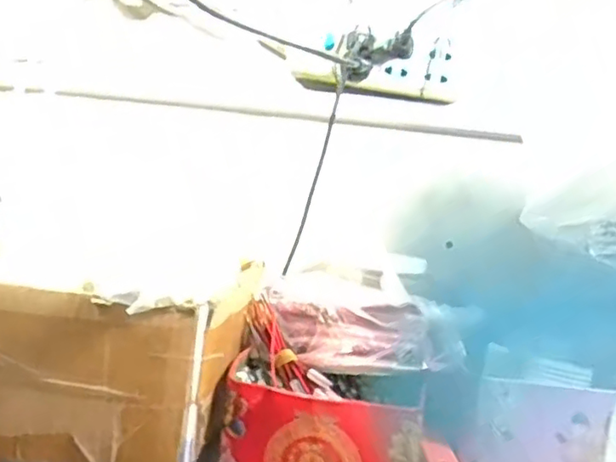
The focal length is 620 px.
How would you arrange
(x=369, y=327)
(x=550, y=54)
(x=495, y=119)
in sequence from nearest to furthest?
(x=369, y=327) → (x=550, y=54) → (x=495, y=119)

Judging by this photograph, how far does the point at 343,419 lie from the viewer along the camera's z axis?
0.380 m

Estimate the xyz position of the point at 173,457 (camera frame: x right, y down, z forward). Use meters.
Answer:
(-0.082, 0.137, 0.374)

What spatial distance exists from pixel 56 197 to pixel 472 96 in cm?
44.5

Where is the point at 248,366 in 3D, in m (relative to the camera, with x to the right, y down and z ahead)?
(-0.047, 0.107, 0.489)

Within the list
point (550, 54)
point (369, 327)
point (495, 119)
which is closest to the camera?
point (369, 327)

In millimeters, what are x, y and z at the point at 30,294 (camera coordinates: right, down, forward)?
(-163, 37, 363)

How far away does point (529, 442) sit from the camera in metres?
0.476

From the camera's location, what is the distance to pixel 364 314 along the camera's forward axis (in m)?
0.461

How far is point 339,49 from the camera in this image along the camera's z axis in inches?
25.42

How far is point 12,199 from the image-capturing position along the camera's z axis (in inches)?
24.22

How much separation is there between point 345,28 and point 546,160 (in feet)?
0.814

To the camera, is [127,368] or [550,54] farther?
[550,54]

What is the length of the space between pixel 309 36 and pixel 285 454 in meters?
0.439

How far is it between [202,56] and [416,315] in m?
0.394

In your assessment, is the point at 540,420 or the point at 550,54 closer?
the point at 540,420

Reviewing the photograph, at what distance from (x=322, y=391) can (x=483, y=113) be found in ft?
1.186

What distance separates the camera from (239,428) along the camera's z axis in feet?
1.284

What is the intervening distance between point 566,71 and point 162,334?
44.0 cm

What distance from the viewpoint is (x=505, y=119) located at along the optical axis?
634 mm

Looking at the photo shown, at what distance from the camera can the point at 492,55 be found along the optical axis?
24.65 inches

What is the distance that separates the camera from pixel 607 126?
0.539 metres

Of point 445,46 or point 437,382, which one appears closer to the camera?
point 437,382
